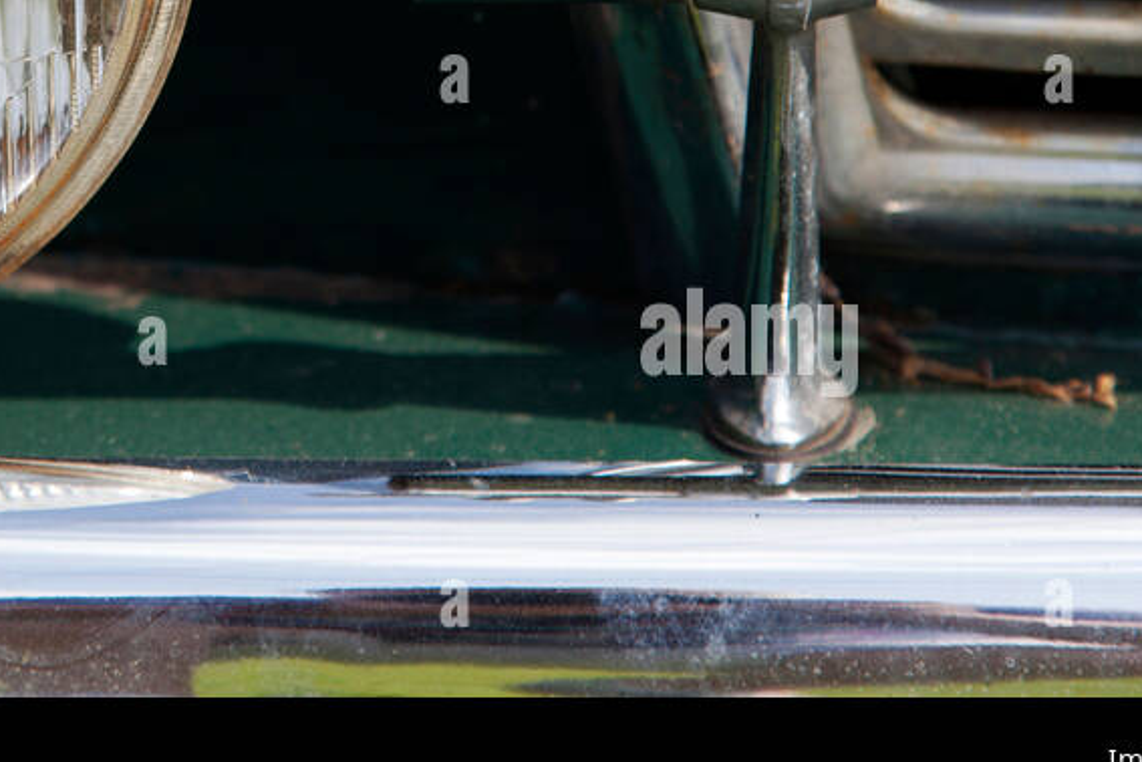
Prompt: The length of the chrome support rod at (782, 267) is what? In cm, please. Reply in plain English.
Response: Best guess, 7.9 cm.

